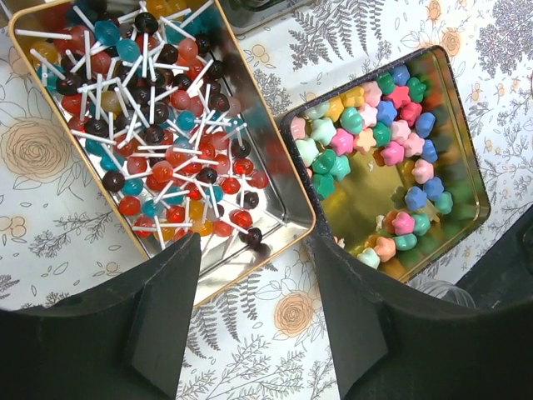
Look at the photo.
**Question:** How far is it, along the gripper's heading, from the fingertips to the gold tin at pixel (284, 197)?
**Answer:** It's 9.4 cm.

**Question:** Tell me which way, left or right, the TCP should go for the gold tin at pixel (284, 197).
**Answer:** From what I can see, right.

